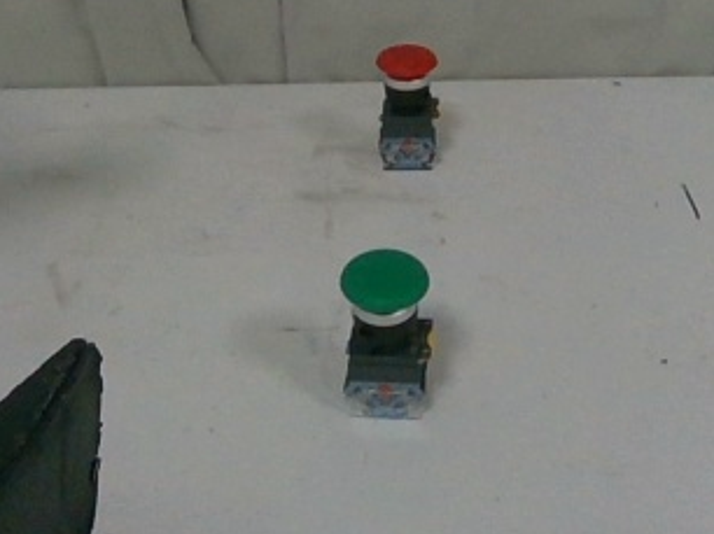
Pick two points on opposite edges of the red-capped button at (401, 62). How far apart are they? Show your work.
Actual span ~ 3.8 cm
Opposite edges: (376, 62), (437, 62)
Apparent span = 437 - 376 = 61 px
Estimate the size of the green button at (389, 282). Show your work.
Actual span ~ 3.8 cm
Opposite edges: (341, 282), (428, 282)
Apparent span = 428 - 341 = 87 px
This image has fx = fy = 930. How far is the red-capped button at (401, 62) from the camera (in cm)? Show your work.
Distance = focal length * actual span / apparent span = 930 * 3.8 / 61 = 57.9 cm
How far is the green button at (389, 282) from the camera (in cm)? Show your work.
Distance = focal length * actual span / apparent span = 930 * 3.8 / 87 = 40.6 cm
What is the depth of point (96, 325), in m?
0.493
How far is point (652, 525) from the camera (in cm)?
38.1
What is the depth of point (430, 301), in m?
0.502
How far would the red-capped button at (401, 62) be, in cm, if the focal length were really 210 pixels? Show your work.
Distance = focal length * actual span / apparent span = 210 * 3.8 / 61 = 13.1 cm
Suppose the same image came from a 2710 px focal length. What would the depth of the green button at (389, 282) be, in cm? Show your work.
Distance = focal length * actual span / apparent span = 2710 * 3.8 / 87 = 118.4 cm
